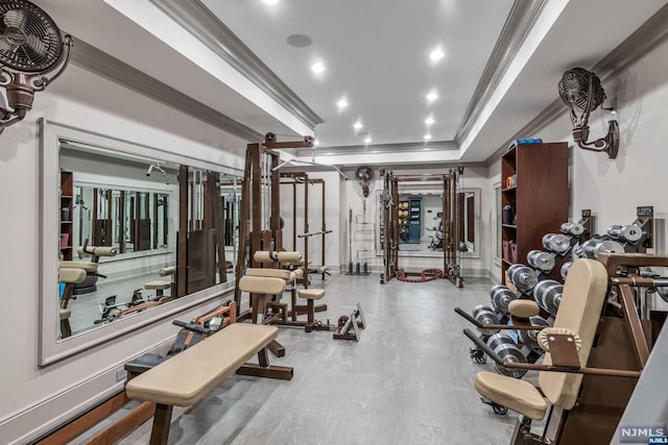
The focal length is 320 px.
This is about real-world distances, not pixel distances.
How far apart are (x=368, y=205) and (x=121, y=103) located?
243 inches

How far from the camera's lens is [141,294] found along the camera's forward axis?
10.4 ft

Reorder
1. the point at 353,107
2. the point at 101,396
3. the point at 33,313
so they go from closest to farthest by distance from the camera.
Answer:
the point at 33,313
the point at 101,396
the point at 353,107

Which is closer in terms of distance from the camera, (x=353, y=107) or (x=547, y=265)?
(x=547, y=265)

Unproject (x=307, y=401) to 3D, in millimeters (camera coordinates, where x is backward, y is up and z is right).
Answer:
(-2564, -1425, -211)

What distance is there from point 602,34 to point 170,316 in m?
4.41

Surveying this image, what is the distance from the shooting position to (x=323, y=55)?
3.41 metres

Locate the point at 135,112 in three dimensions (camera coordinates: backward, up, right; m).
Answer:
(-2.91, 1.00, -1.79)

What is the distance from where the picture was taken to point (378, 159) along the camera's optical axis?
7789mm

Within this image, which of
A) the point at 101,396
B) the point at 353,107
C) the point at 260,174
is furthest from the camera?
the point at 353,107

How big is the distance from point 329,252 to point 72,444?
21.0ft

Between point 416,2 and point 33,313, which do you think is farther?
point 416,2

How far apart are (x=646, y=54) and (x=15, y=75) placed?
13.2ft

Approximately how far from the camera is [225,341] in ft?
8.00

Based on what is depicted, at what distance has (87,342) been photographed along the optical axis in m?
2.44

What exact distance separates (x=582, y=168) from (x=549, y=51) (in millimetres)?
1284

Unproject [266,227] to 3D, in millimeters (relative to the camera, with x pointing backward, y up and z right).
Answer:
(-4715, -76, -982)

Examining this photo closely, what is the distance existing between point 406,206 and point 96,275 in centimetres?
708

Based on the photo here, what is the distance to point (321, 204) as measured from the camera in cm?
819

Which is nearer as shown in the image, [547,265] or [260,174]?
[547,265]

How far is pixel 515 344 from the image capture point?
2.84 metres

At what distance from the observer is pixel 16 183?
2.02 meters

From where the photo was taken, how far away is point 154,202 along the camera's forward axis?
3318 millimetres
